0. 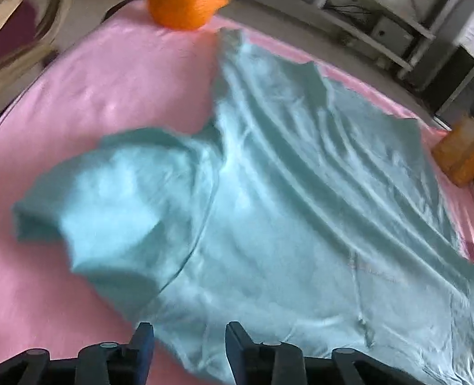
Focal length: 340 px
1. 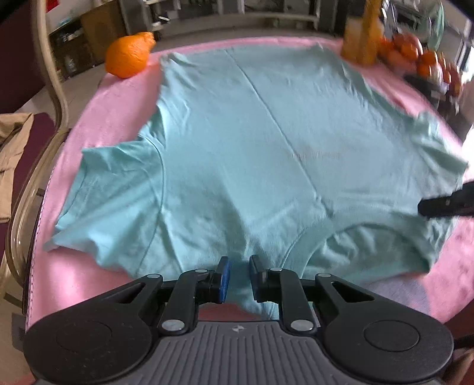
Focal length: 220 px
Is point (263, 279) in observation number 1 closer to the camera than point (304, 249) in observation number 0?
Yes.

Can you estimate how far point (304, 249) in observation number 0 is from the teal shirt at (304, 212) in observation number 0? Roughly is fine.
38 mm.

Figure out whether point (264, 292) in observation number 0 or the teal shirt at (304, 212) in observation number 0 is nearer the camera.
Point (264, 292) in observation number 0.

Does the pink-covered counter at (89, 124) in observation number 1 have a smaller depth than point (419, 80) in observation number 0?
Yes.

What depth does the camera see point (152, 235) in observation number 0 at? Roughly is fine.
205 mm.

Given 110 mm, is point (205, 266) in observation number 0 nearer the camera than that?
No.

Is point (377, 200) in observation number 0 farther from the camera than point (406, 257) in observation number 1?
Yes.

